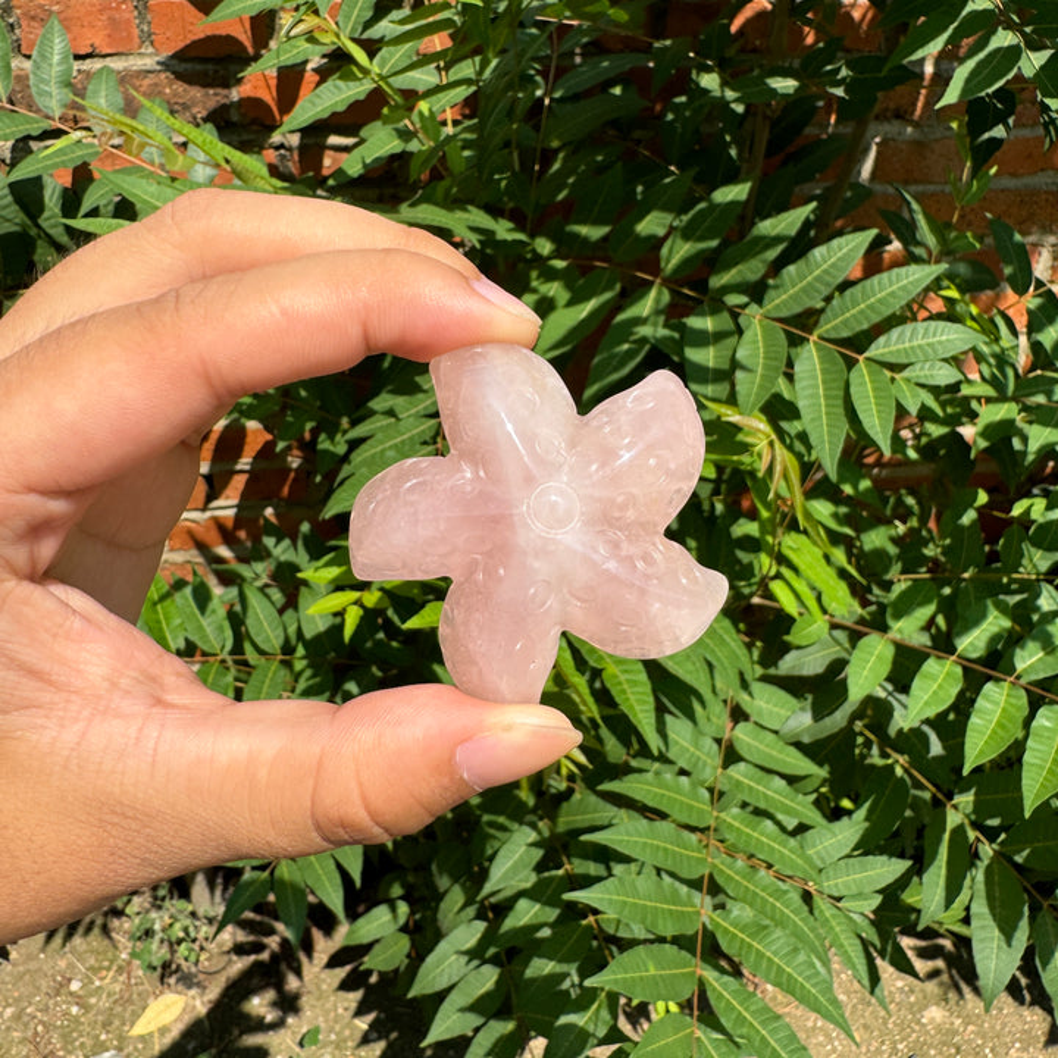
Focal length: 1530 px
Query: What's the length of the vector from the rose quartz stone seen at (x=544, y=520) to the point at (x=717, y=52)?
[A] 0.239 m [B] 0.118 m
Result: B
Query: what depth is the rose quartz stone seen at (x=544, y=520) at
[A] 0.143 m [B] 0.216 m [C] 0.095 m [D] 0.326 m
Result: B
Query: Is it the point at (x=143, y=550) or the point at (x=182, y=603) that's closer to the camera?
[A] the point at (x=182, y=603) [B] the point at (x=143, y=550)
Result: B
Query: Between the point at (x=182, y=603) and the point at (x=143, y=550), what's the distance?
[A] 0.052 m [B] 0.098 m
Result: A
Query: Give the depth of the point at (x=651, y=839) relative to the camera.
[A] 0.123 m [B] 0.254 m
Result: B
